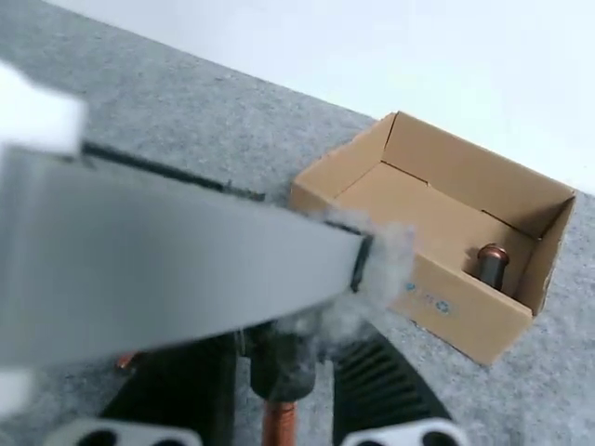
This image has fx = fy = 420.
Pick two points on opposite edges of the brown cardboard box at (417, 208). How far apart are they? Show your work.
Physical size ≈ 16.3 cm
Endpoints: (330, 153), (547, 289)
Size in pixels = √((547 − 330)² + (289 − 153)²) = 256 px
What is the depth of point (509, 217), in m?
0.34
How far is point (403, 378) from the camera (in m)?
0.09
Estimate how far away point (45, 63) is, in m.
0.42
